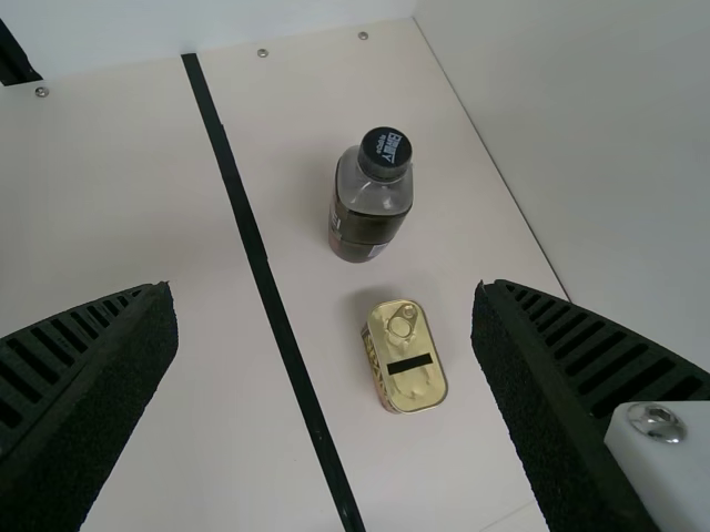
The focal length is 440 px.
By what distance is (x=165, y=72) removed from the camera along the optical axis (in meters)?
0.523

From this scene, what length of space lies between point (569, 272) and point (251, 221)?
0.355 m

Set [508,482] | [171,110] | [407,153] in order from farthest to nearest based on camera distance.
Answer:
[171,110] > [508,482] > [407,153]

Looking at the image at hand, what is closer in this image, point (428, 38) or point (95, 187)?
point (95, 187)

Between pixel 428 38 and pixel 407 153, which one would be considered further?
pixel 428 38

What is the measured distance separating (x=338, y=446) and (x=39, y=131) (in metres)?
0.462

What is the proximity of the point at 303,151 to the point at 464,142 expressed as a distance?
0.669 feet

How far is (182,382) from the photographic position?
0.402 meters

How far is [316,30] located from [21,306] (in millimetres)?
474

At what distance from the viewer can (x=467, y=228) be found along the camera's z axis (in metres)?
0.506

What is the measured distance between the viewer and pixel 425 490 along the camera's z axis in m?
0.399

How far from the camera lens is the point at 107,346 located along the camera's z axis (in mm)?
86

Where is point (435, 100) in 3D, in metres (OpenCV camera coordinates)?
(0.104, -0.217, 0.570)

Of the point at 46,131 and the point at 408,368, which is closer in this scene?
the point at 408,368

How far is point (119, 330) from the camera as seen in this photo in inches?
3.60

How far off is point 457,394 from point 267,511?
20.6 cm

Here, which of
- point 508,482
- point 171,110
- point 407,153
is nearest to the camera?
point 407,153

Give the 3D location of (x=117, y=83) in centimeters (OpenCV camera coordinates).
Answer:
(-28.1, -21.4, 50.8)

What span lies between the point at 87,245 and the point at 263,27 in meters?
0.339

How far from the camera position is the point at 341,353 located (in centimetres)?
43.3

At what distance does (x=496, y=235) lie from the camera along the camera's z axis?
0.509m

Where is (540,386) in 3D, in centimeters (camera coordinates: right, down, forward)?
(3.2, 2.1, 7.6)

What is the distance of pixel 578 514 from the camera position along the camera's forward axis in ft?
0.204
